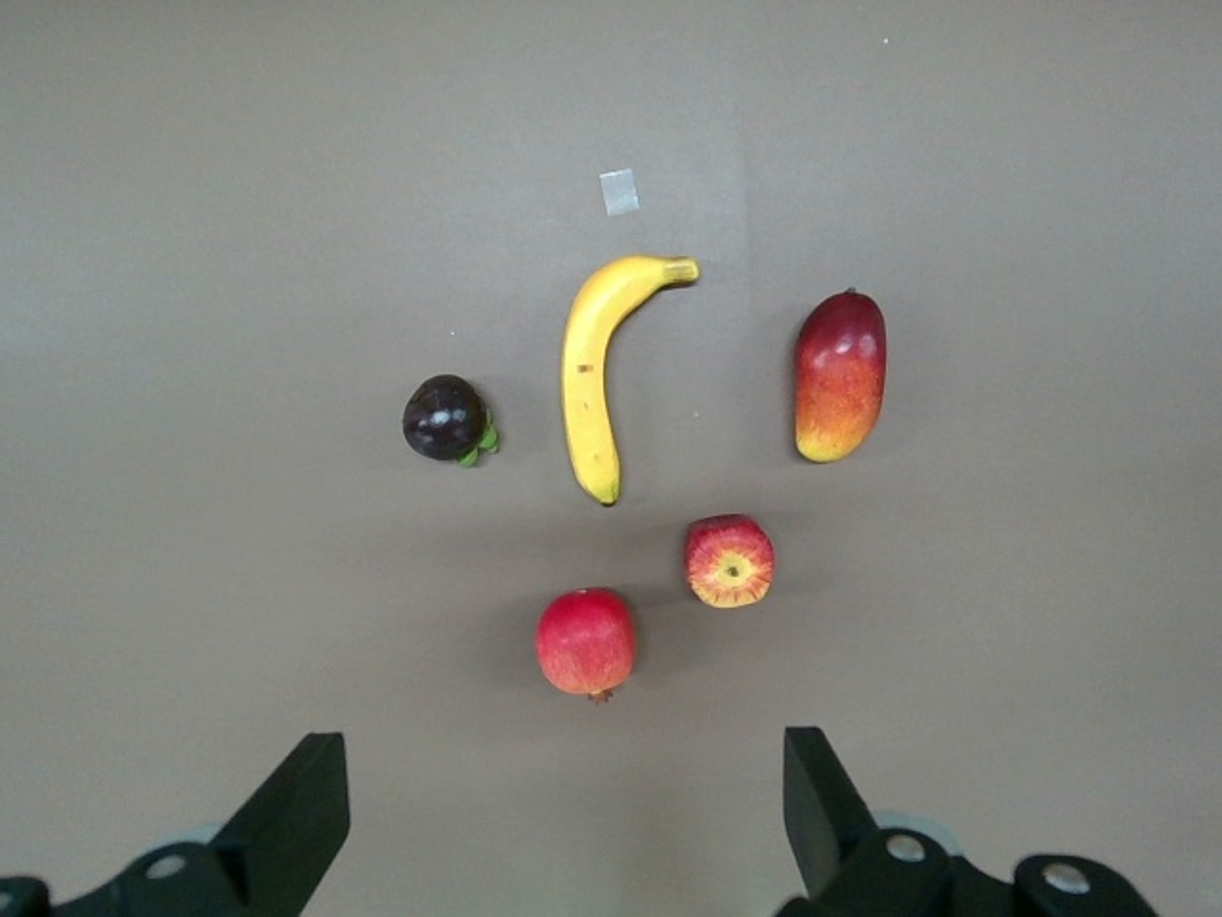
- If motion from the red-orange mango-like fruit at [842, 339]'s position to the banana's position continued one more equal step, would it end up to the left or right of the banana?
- Left
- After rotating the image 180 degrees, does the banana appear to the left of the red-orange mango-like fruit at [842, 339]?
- No
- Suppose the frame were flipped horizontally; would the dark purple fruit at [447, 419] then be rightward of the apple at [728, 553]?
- Yes
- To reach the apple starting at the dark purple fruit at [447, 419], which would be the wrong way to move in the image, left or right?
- Left
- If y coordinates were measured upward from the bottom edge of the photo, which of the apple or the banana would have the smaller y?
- The apple
